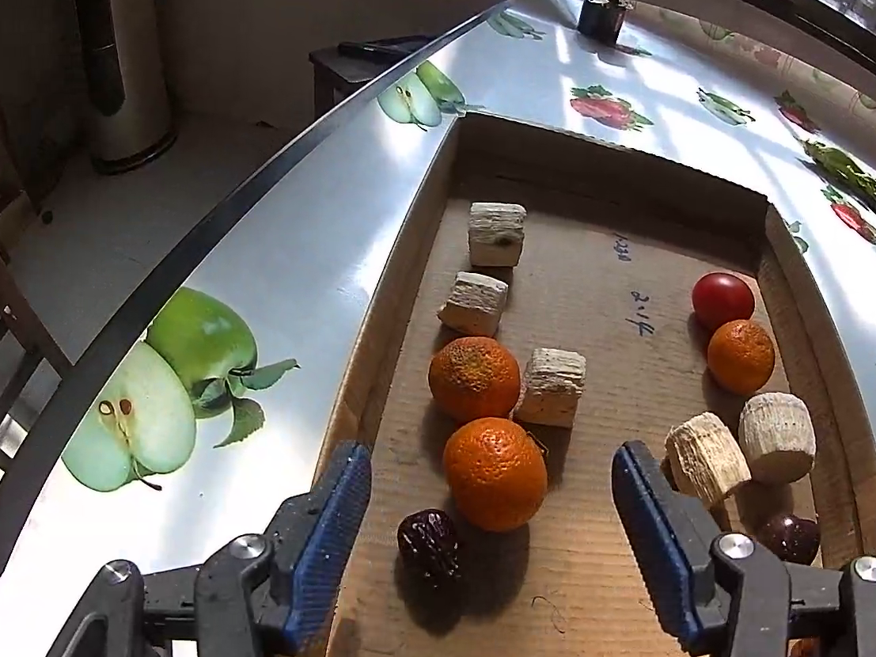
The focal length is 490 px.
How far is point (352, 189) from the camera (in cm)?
23.5
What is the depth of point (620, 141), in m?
0.349
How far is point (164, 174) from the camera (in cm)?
136.8
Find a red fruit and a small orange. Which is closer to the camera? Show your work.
Red fruit: pixel (721, 297), depth ≈ 21.2 cm
Small orange: pixel (492, 461), depth ≈ 13.1 cm
Comparison: 13.1 < 21.2
Closer: small orange
